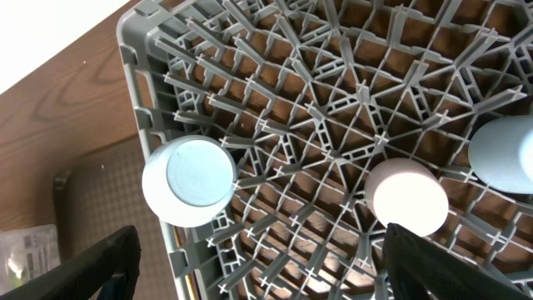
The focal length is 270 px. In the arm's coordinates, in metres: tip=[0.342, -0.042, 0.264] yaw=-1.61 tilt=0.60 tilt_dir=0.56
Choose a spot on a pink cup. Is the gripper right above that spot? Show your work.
Pink cup: at (409, 200)
Spot straight below the gripper: (341, 188)
Gap right in the picture ≈ 0.066 m
Gap up in the picture ≈ 0.001 m
Picture right, in the arm's axes = (cos(yaw), sin(yaw)) = (cos(-1.61), sin(-1.61)) = (-0.039, -0.999)
Picture up, in the arm's axes = (-sin(yaw), cos(yaw)) = (0.999, -0.039)
Move = gap right × picture right + gap up × picture up = 0.066 × (-0.039, -0.999) + 0.001 × (0.999, -0.039) = (-0.002, -0.066) m
New position = tip + move = (0.342, -0.042) + (-0.002, -0.066) = (0.340, -0.108) m
Length of the move = √((-0.002)² + (-0.066)²) = 0.066 m
Lined up (within 0.02 m)? 0.066 ≥ 0.02, so no
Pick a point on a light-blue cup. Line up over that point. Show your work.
Light-blue cup: at (508, 154)
Spot straight below the gripper: (341, 188)
Gap right in the picture ≈ 0.139 m
Gap up in the picture ≈ 0.038 m
Picture right, in the arm's axes = (cos(yaw), sin(yaw)) = (cos(-1.61), sin(-1.61)) = (-0.039, -0.999)
Picture up, in the arm's axes = (-sin(yaw), cos(yaw)) = (0.999, -0.039)
Move = gap right × picture right + gap up × picture up = 0.139 × (-0.039, -0.999) + 0.038 × (0.999, -0.039) = (0.033, -0.140) m
New position = tip + move = (0.342, -0.042) + (0.033, -0.140) = (0.375, -0.182) m
Length of the move = √(0.033² + (-0.140)²) = 0.144 m
Lined up before moving (within 0.02 m)? 0.144 ≥ 0.02, so no
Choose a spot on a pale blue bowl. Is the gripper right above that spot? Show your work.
Pale blue bowl: at (187, 181)
Spot straight below the gripper: (341, 188)
Gap right in the picture ≈ -0.164 m
Gap up in the picture ≈ 0.010 m
Picture right, in the arm's axes = (cos(yaw), sin(yaw)) = (cos(-1.61), sin(-1.61)) = (-0.039, -0.999)
Picture up, in the arm's axes = (-sin(yaw), cos(yaw)) = (0.999, -0.039)
Move = gap right × picture right + gap up × picture up = -0.164 × (-0.039, -0.999) + 0.010 × (0.999, -0.039) = (0.016, 0.163) m
New position = tip + move = (0.342, -0.042) + (0.016, 0.163) = (0.358, 0.121) m
Length of the move = √(0.016² + 0.163²) = 0.164 m
Lined up (within 0.02 m)? 0.164 ≥ 0.02, so no
